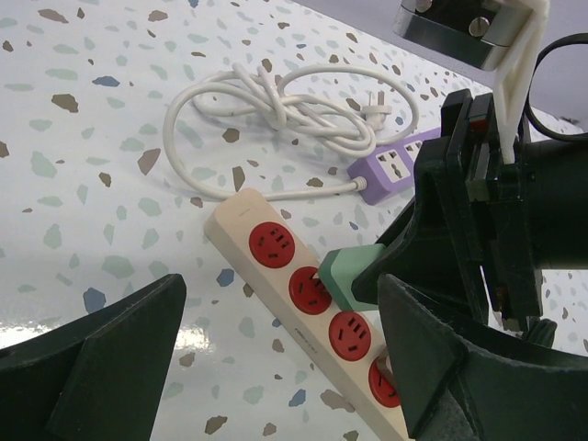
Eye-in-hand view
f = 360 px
I need to line up with the purple power strip at column 387, row 170. How far sideways?
1. 3.8 inches left 2. 3.8 inches right

2. 3.8 inches right

Tell me if the beige power strip at column 245, row 229 is further right than the fingers.
1. Yes 2. No

2. No

Quick check: fingertips to the purple power strip at column 387, row 170, along the approach axis, how far?
1. 35.9 inches 2. 16.8 inches 3. 3.7 inches 4. 7.8 inches

4. 7.8 inches

The beige power strip at column 245, row 229 — how far ahead of the fingertips along the approach axis?
1. 6.3 inches 2. 3.7 inches 3. 2.1 inches 4. 10.7 inches

2. 3.7 inches

